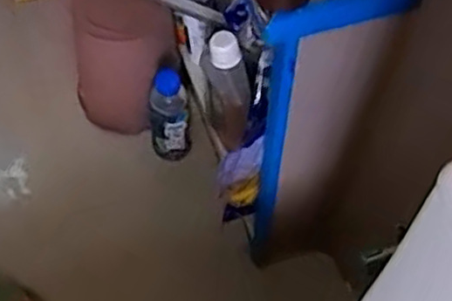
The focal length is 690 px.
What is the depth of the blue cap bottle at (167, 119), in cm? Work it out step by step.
Edges: (167, 65), (171, 161)
Actual size ≈ 16.9 cm
Apparent size = √((171 − 167)² + (161 − 65)²) = 96 px
Depth = focal length × actual size ÷ apparent size = 690 × 16.9 ÷ 96 = 121.5 cm
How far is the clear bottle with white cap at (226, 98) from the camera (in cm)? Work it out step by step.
Edges: (221, 29), (233, 151)
Actual size ≈ 19.6 cm
Apparent size = √((233 − 221)² + (151 − 29)²) = 123 px
Depth = focal length × actual size ÷ apparent size = 690 × 19.6 ÷ 123 = 110.0 cm
